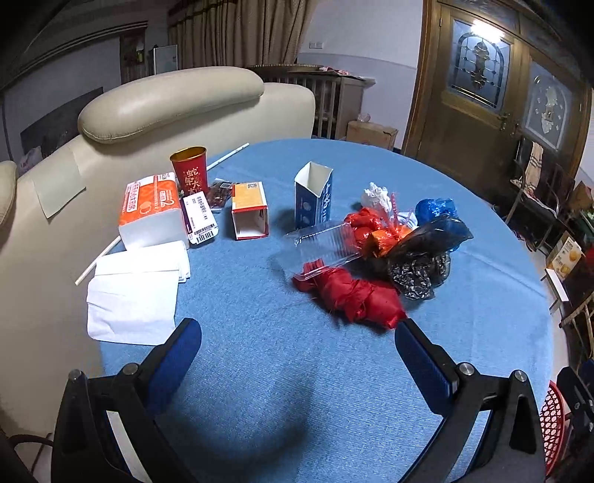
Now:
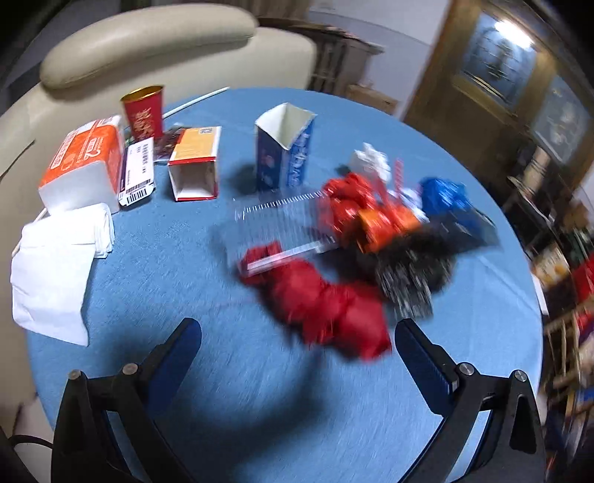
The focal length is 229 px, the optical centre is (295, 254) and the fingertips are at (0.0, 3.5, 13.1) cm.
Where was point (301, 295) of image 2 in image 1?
[341, 289]
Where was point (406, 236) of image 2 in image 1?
[404, 243]
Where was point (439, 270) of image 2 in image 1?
[434, 264]
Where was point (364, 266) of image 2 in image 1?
[380, 269]
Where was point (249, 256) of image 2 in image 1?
[304, 269]
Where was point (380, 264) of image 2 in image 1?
[390, 263]
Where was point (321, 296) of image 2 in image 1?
[354, 288]
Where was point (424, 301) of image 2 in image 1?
[427, 287]
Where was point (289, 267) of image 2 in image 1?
[331, 272]
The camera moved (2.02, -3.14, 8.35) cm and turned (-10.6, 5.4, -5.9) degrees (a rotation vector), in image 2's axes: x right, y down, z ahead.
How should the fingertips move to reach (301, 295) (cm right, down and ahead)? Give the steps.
Match in image 1: (341, 289)
Lens distortion: small
With the camera's turn undone = (341, 289) rotated by (10.6, -5.4, 5.9) degrees = (317, 250)
Shift in y = 250 - 295 = -45 px
Pixels from centre = 250 - 254 = -4 px
Depth = (focal length × move down - pixels from centre × move ahead) / shift = (229 × (-3.14) - (-4) × 8.35) / (-45) = (-719.06 - (-33.4)) / (-45) = -685.66 / (-45) = 15.2 cm
Right of the camera = (x - centre x) × depth / focal length = (301 - 295) × 15.2 / 229 = 0.4 cm
Down from the camera = (y - centre y) × depth / focal length = (295 - 254) × 15.2 / 229 = 2.7 cm
Offset = (right, down, depth) - fingertips = (0.4, 2.7, 15.2) - (0.0, 3.5, 13.1) = (0.4, -0.8, 2.1) cm
If I closed now, would that point be between the fingertips? no
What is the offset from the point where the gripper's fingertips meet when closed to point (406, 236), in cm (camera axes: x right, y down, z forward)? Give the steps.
Match in image 1: (404, 243)
Lens distortion: small
With the camera's turn undone = (404, 243) rotated by (10.6, -5.4, 5.9) degrees = (383, 211)
Shift in y = 211 - 236 = -25 px
Pixels from centre = 211 - 254 = -43 px
Depth = (focal length × move down - pixels from centre × move ahead) / shift = (229 × (-3.14) - (-43) × 8.35) / (-25) = (-719.06 - (-359.05)) / (-25) = -360.01 / (-25) = 14.4 cm
Right of the camera ≈ 7.7 cm
Down from the camera ≈ -1.3 cm
Offset = (right, down, depth) - fingertips = (7.7, -1.3, 14.4) - (0.0, 3.5, 13.1) = (7.7, -4.8, 1.3) cm
If I closed now, would that point be between the fingertips? no
